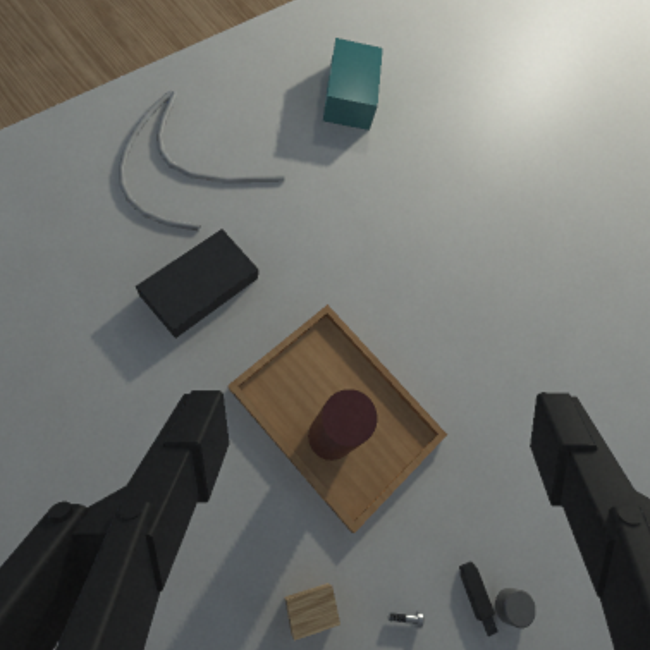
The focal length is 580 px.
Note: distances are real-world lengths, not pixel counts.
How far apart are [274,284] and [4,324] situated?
0.219 metres

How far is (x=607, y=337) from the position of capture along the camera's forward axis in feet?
1.842

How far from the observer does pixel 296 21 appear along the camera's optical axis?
63.8 centimetres

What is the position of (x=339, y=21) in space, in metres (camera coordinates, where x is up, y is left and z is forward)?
(0.352, -0.017, 0.647)

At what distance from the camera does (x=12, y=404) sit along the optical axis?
1.554 feet

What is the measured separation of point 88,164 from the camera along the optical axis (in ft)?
1.793

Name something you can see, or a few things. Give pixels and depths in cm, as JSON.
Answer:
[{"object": "block", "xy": [312, 611], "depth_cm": 43.3}, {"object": "cylinder", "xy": [343, 425], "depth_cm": 40.8}, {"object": "plug", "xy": [478, 597], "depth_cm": 46.1}, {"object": "box", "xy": [198, 282], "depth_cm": 50.0}, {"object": "bolt", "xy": [408, 618], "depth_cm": 45.3}, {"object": "tray", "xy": [301, 391], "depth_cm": 50.2}]

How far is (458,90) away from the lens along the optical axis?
2.094 feet

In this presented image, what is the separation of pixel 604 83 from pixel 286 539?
24.88 inches

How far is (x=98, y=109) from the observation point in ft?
1.859

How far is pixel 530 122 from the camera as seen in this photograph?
2.092ft

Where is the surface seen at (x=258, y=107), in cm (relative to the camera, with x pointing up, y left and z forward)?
(22.6, 6.8, 59.3)

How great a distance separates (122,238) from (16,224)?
0.289 feet

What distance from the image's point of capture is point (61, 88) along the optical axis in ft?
4.385
